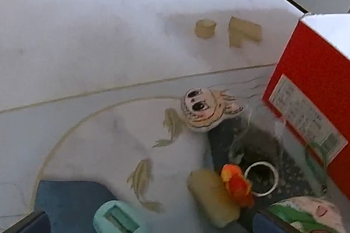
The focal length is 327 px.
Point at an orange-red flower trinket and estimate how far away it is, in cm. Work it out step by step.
Position in the image: (236, 181)
Edge pixels: (224, 165), (249, 206)
Size in the image = √((249 − 224)² + (206 − 165)²) = 48 px
Actual size ≈ 3.7 cm
Distance = focal length × actual size / size in the image = 327 × 3.7 / 48 = 25.2 cm
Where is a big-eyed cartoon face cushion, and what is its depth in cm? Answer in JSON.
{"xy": [206, 110], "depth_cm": 29.1}
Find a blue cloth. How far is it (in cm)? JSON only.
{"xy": [73, 220], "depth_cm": 22.9}
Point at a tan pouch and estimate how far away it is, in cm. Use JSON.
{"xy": [215, 198], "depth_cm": 24.2}
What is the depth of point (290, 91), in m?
0.318
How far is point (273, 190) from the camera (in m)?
0.277
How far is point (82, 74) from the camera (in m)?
0.336
